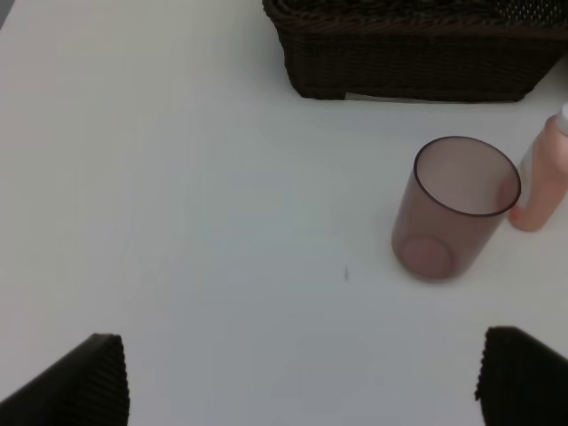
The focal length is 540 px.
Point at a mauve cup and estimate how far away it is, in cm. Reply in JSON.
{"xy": [464, 184], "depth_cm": 41.1}
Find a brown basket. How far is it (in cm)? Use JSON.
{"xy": [466, 51], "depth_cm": 49.0}
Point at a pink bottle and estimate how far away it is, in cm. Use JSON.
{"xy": [543, 170], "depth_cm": 42.7}
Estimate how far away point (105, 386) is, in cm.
10.4
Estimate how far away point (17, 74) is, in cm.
57.0
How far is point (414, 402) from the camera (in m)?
0.376
